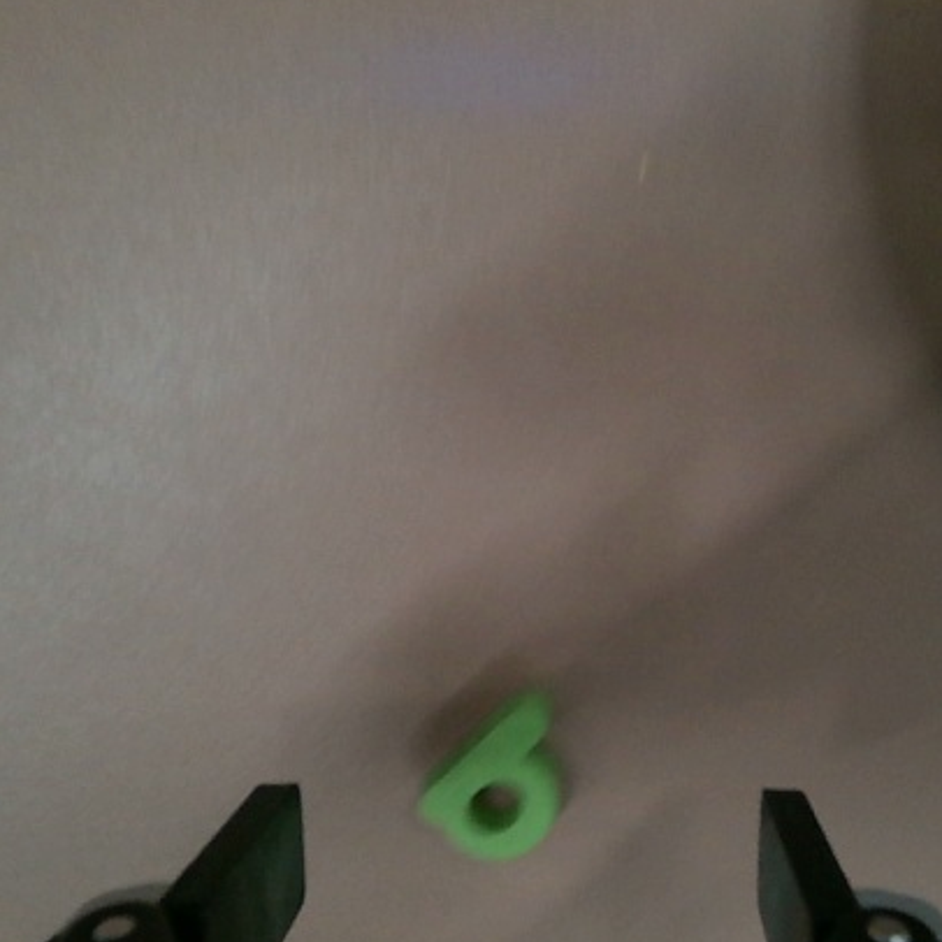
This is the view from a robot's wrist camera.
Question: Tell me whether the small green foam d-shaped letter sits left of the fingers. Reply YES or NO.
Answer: YES

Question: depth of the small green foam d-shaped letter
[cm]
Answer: 19 cm

